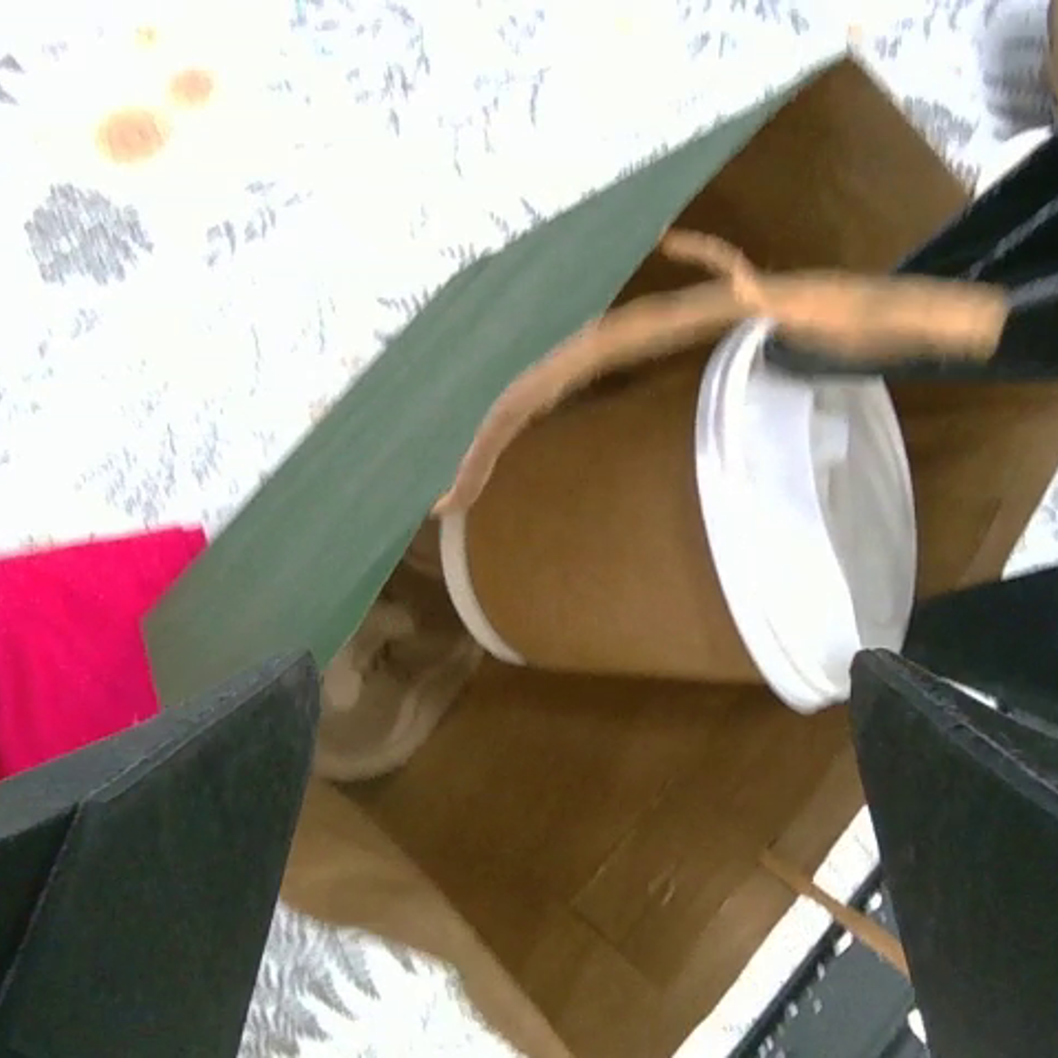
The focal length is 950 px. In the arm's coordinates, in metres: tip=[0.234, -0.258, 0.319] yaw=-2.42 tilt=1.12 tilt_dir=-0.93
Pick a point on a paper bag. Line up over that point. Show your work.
Paper bag: at (594, 803)
Where the gripper would land: (499, 725)
Gap right in the picture ≈ 0.024 m
Gap up in the picture ≈ -0.026 m
Picture right, in the arm's axes = (cos(yaw), sin(yaw)) = (cos(-2.42), sin(-2.42)) = (-0.751, -0.661)
Picture up, in the arm's axes = (-sin(yaw), cos(yaw)) = (0.661, -0.751)
Move = gap right × picture right + gap up × picture up = 0.024 × (-0.751, -0.661) + (-0.026) × (0.661, -0.751) = (-0.035, 0.004) m
Goal = tip + move = (0.234, -0.258) + (-0.035, 0.004) = (0.199, -0.254) m
Distance to move = √((-0.035)² + 0.004²) = 0.035 m
Lined up to begin with (within 0.02 m)? 0.035 ≥ 0.02, so no
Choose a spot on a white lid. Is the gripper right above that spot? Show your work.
White lid: at (801, 461)
Where the gripper would land: (499, 725)
Gap right in the picture ≈ 0.045 m
Gap up in the picture ≈ 0.043 m
Picture right, in the arm's axes = (cos(yaw), sin(yaw)) = (cos(-2.42), sin(-2.42)) = (-0.751, -0.661)
Picture up, in the arm's axes = (-sin(yaw), cos(yaw)) = (0.661, -0.751)
Move = gap right × picture right + gap up × picture up = 0.045 × (-0.751, -0.661) + 0.043 × (0.661, -0.751) = (-0.005, -0.062) m
Goal = tip + move = (0.234, -0.258) + (-0.005, -0.062) = (0.229, -0.320) m
Distance to move = √((-0.005)² + (-0.062)²) = 0.062 m
Lined up (within 0.02 m)? 0.062 ≥ 0.02, so no
